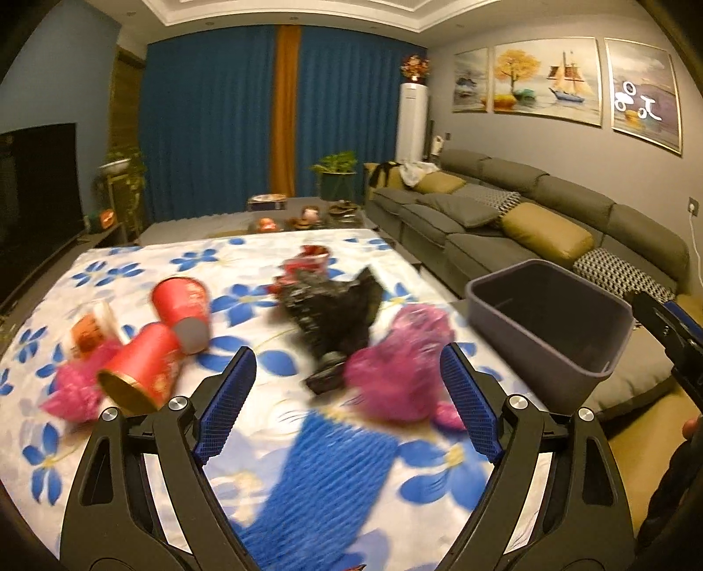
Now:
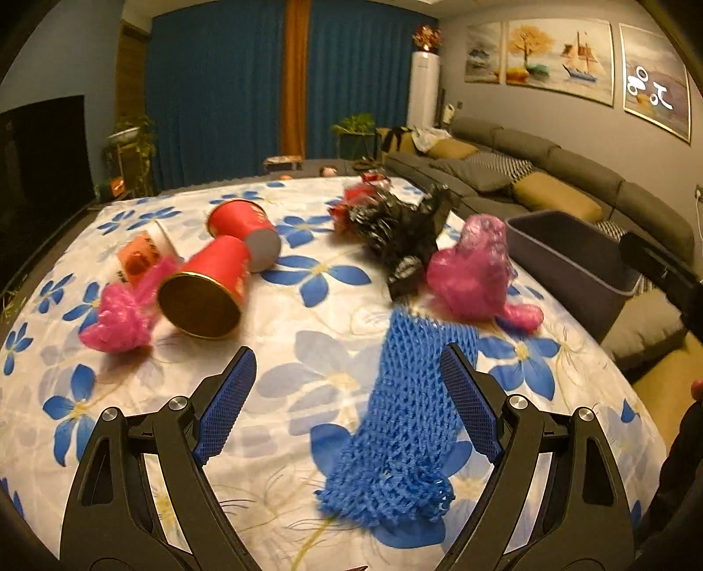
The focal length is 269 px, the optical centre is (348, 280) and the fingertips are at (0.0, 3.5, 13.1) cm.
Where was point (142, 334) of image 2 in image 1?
[89, 412]
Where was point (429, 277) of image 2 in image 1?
[348, 379]
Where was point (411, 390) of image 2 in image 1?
[306, 500]
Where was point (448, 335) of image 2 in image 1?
[361, 445]
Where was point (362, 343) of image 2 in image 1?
[271, 444]
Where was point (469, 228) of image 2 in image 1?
[396, 326]
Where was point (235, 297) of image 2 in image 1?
[152, 396]
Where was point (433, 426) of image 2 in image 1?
[321, 536]
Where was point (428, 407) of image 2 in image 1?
[319, 519]
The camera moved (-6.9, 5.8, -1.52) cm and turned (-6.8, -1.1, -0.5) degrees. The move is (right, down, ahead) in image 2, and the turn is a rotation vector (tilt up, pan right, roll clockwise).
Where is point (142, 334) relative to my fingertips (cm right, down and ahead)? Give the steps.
In image 1: (89, 412)
Lens distortion: too large to triangulate
Estimated depth ≈ 16.5 cm
Right of the camera ≈ -16.6 cm
Down from the camera ≈ 4.4 cm
Offset = (right, down, depth) - fingertips = (-16.6, 4.4, 16.5) - (0.0, 3.5, 13.1) = (-16.6, 0.9, 3.4) cm
Between the fingers? no
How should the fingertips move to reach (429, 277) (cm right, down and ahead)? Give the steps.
In image 1: (348, 379)
Lens distortion: small
With the camera's turn undone = (348, 379) rotated by (6.8, 1.1, 0.5) degrees = (352, 344)
Shift in x = 352 - 429 = -77 px
Pixels from centre = 352 - 348 = 4 px
Depth = (focal length · move right - pixels from centre · move ahead) / shift = (269 · (-6.9) - 4 · (-1.52)) / (-77) = (-1856.1 - (-6.08)) / (-77) = -1850.02 / (-77) = 24.0 cm
Right of the camera ≈ 7.4 cm
Down from the camera ≈ -0.3 cm
Offset = (right, down, depth) - fingertips = (7.4, -0.3, 24.0) - (0.0, 3.5, 13.1) = (7.4, -3.8, 10.9) cm
Between the fingers? no
